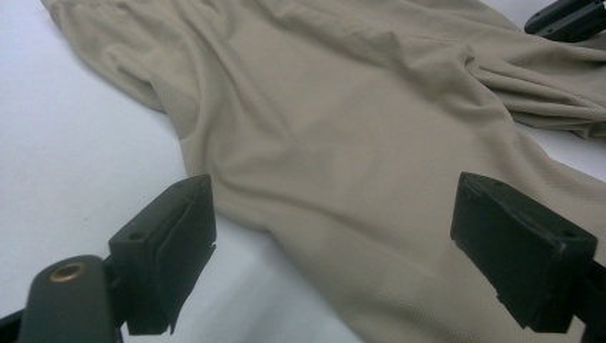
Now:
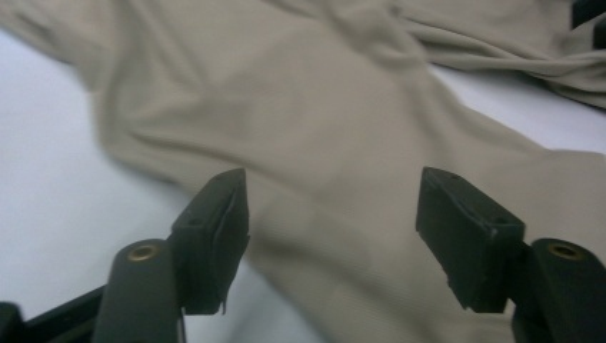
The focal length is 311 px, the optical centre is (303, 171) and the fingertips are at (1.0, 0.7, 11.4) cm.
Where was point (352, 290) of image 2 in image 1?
out of view
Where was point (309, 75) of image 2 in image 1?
[386, 124]
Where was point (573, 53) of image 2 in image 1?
out of view
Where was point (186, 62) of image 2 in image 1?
[269, 111]
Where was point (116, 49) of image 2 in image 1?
[206, 99]
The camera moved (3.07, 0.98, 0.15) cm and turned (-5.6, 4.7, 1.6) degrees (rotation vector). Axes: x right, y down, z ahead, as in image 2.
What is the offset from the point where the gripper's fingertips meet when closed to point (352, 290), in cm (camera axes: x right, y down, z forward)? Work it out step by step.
Match in image 1: out of view, so can't triangulate
Depth: about 12.9 cm
Right of the camera = (x - centre x) * depth / focal length = (352 - 303) * 12.9 / 311 = 2.0 cm
Down from the camera = (y - centre y) * depth / focal length = (290 - 171) * 12.9 / 311 = 4.9 cm
Offset = (right, down, depth) - fingertips = (2.0, 4.9, 12.9) - (1.0, 0.7, 11.4) = (1.0, 4.2, 1.5) cm
Between the fingers? no
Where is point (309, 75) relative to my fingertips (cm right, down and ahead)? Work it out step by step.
Match in image 1: (386, 124)
Lens distortion: small
With the camera's turn undone = (386, 124) rotated by (5.6, -4.7, -1.6) degrees = (359, 92)
Disparity in x = 359 - 309 = 50 px
Pixels from centre = 359 - 303 = 56 px
Depth = (focal length * move right - pixels from centre * move ahead) / disparity = (311 * 3.07 - 56 * 0.15) / 50 = (954.77 - 8.4) / 50 = 946.37 / 50 = 18.9 cm
Right of the camera = (x - centre x) * depth / focal length = (309 - 303) * 18.9 / 311 = 0.4 cm
Down from the camera = (y - centre y) * depth / focal length = (75 - 171) * 18.9 / 311 = -5.8 cm
Offset = (right, down, depth) - fingertips = (0.4, -5.8, 18.9) - (1.0, 0.7, 11.4) = (-0.6, -6.5, 7.5) cm
Between the fingers? no
